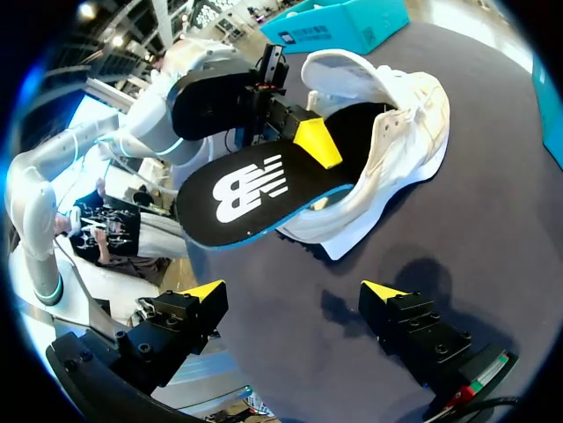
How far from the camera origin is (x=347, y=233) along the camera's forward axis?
19.0 centimetres

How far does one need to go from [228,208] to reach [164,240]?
1.502m

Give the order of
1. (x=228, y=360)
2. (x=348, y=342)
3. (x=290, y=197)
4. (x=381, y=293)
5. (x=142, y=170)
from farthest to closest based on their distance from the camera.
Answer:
1. (x=142, y=170)
2. (x=228, y=360)
3. (x=348, y=342)
4. (x=290, y=197)
5. (x=381, y=293)

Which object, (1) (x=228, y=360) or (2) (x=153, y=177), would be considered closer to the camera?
(1) (x=228, y=360)

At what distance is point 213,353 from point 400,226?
0.653 metres

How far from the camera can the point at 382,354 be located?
14.9 cm

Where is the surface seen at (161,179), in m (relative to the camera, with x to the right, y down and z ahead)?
(-2.979, -0.837, 3.327)

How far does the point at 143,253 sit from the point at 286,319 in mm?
1467

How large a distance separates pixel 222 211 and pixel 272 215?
2.8 centimetres

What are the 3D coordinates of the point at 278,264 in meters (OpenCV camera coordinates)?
(-0.022, 0.069, 0.258)

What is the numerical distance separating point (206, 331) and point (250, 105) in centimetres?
17.6

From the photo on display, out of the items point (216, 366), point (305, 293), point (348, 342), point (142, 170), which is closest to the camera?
point (348, 342)

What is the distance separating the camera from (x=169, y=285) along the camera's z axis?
6.809 feet

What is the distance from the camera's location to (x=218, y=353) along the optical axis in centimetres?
46.5

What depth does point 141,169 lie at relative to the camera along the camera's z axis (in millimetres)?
3089

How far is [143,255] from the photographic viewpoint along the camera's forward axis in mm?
1105

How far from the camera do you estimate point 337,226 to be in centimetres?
15.7

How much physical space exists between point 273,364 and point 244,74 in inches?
14.33

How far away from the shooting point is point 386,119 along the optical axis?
0.103 metres

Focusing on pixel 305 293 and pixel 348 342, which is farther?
pixel 305 293

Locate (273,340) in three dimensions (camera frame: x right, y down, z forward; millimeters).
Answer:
(-31, 182, 228)

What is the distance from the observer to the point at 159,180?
130.21 inches

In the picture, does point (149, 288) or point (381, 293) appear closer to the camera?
point (381, 293)
